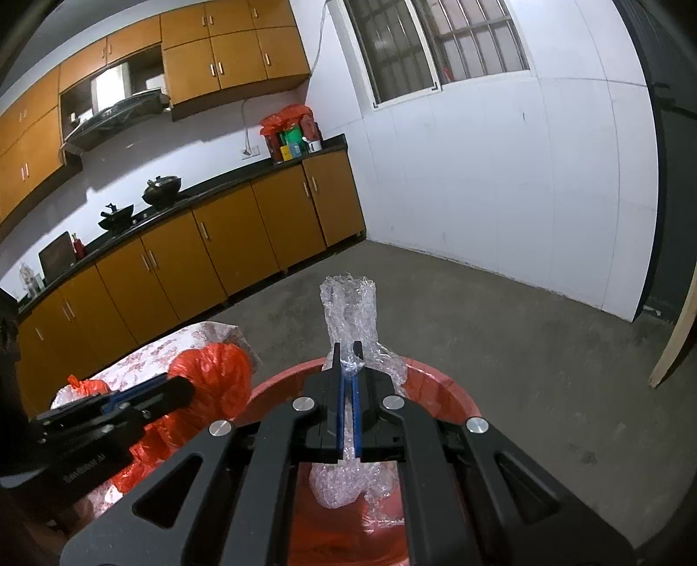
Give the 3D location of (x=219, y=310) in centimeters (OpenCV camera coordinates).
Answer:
(-89.8, 19.4, 171.7)

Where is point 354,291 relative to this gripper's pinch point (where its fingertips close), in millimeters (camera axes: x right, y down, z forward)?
(2, -32, 10)

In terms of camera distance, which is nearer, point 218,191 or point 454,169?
point 454,169

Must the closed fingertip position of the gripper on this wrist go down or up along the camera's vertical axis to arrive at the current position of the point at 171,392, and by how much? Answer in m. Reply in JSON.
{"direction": "down", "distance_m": 0.028}

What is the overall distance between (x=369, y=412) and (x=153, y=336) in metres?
1.925

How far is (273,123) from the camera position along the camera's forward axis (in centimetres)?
184.7

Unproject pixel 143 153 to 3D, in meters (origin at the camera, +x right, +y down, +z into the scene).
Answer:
(-1.623, -1.029, 1.478)

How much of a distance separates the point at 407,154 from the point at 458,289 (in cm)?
81.8

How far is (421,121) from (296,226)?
1072 millimetres

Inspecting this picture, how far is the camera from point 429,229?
1.554 metres

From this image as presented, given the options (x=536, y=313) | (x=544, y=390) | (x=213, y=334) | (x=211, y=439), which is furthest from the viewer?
(x=536, y=313)

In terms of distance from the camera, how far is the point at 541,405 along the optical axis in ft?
1.912

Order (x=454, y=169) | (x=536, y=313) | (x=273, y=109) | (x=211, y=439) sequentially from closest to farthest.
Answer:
1. (x=211, y=439)
2. (x=536, y=313)
3. (x=454, y=169)
4. (x=273, y=109)

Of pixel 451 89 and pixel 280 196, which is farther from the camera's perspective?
pixel 280 196

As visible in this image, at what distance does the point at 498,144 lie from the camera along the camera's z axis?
0.924m

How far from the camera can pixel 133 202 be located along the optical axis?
1546mm

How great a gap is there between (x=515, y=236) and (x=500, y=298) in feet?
0.989

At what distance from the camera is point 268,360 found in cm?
115.4

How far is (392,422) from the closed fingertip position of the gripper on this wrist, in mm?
56

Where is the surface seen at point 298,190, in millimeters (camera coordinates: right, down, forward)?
(-340, -630, 1750)

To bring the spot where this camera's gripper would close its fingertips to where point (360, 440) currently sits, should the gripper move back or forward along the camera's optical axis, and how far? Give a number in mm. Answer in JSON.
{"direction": "back", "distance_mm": 61}

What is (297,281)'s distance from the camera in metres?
1.804

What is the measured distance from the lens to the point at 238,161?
194.6 centimetres

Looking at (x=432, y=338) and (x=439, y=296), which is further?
(x=439, y=296)

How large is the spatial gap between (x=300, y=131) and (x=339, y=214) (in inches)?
30.75

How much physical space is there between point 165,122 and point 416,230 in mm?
2142

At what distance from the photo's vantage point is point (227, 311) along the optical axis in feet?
5.492
